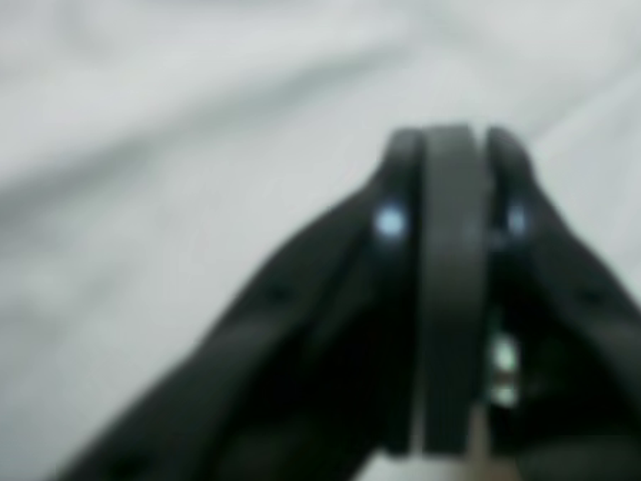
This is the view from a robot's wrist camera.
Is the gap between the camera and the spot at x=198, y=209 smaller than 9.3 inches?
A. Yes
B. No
A. Yes
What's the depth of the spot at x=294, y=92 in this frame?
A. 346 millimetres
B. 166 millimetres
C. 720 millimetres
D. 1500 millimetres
B. 166 millimetres
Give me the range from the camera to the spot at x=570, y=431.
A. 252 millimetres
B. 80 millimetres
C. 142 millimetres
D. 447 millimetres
B. 80 millimetres
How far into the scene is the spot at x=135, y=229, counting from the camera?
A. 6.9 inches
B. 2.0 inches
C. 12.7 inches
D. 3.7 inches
A. 6.9 inches
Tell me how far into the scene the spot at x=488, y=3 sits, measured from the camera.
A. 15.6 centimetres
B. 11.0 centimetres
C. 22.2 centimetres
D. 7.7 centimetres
A. 15.6 centimetres
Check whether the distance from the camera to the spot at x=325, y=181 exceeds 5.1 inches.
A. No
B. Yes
B. Yes
